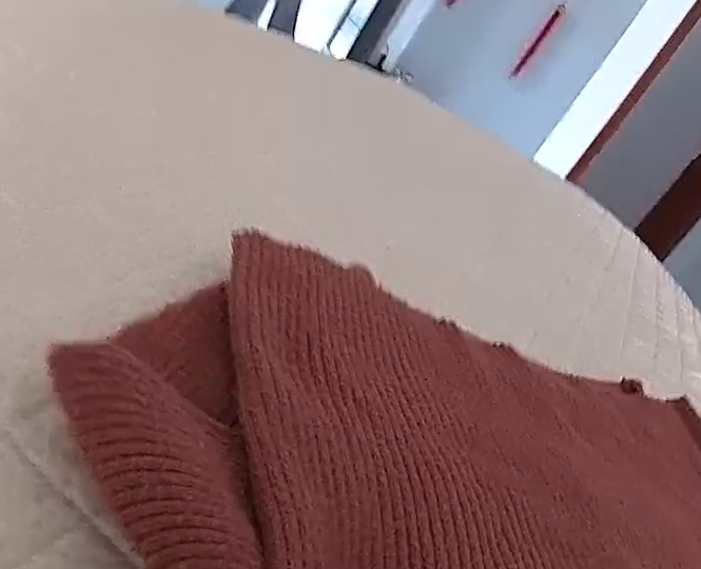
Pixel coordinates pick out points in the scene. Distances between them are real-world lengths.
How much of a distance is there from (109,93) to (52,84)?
0.031m

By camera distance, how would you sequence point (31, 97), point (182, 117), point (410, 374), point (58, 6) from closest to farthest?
point (410, 374), point (31, 97), point (182, 117), point (58, 6)

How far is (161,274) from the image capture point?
214 mm

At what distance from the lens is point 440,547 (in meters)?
0.151

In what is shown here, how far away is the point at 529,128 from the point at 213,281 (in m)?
2.987

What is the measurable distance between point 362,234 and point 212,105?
12.1 centimetres

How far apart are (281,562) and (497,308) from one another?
25.1 cm

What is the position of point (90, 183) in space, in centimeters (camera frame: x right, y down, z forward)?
(-9.9, -4.3, 23.8)

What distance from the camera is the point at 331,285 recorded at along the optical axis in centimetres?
22.8

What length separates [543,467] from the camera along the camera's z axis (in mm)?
212

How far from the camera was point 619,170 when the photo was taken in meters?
3.288

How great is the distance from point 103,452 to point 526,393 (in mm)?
178

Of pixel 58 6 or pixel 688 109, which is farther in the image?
pixel 688 109

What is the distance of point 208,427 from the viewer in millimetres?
149

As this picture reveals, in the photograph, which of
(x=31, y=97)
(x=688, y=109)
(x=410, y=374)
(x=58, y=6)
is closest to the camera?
(x=410, y=374)

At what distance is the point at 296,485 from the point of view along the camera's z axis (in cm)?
14.0

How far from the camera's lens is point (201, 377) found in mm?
171

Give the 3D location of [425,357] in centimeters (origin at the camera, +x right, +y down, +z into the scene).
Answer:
(2.6, 2.5, 22.6)

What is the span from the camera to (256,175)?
315 mm

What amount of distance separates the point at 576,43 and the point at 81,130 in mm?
3007

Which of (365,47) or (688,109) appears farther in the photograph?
(688,109)

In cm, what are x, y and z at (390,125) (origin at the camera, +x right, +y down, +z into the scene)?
(3.5, -13.3, 52.9)
